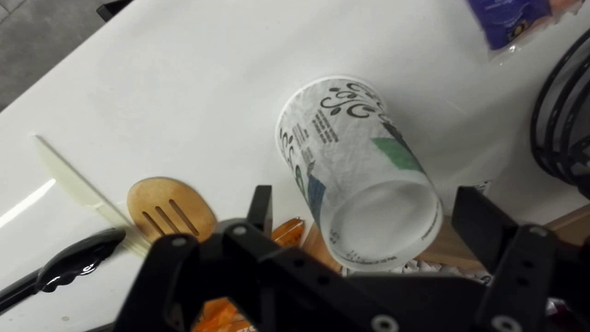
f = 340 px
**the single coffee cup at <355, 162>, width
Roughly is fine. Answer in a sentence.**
From the image, the width of the single coffee cup at <355, 162> is estimated at 6 cm.

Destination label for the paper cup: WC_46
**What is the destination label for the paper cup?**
The destination label for the paper cup is WC_46.

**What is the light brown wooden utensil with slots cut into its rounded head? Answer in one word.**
Spoon

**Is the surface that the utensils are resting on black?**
No, the surface is white.

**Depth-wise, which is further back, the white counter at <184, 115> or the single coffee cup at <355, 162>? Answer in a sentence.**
Between the white counter at <184, 115> and the single coffee cup at <355, 162>, the object deeper in the scene is the white counter.

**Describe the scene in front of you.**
You are looking at a white surface with a patterned paper cup lying between the dark fingers of a gripper. To the left are a slotted wooden utensil, a pale plastic knife and a black-handled item. An orange package sits near the bottom, with a purple package and a black wire object on the right.

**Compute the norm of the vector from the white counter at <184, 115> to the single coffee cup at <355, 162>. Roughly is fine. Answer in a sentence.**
The white counter at <184, 115> and the single coffee cup at <355, 162> are 13 cm apart.

